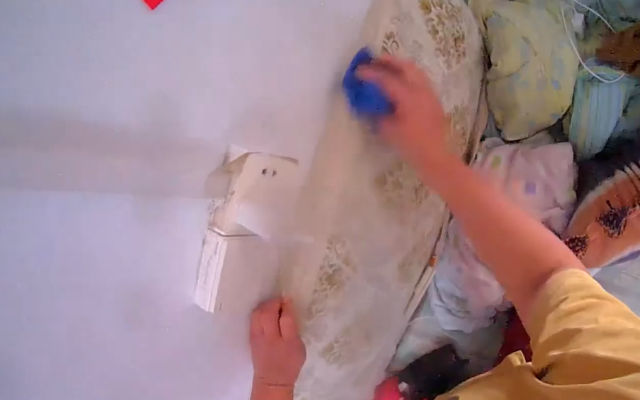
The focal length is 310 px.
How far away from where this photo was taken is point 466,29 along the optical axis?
0.504 meters

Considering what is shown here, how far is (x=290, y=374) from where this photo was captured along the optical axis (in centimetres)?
41.1

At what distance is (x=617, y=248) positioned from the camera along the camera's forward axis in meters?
0.418

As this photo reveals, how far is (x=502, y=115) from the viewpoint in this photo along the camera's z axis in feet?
2.169

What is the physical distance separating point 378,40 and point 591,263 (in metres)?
0.596

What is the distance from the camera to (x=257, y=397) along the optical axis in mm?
387

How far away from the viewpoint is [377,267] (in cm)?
53.3

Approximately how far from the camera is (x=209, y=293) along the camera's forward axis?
30.8cm

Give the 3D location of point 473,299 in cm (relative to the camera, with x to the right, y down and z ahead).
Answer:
(42.7, 27.4, 76.7)

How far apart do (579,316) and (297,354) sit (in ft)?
1.228

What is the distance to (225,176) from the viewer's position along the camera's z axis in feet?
0.953

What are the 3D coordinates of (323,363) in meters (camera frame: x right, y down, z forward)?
(0.002, 0.300, 0.521)

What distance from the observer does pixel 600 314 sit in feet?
0.553

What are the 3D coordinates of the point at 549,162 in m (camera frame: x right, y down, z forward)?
(0.565, -0.109, 0.623)
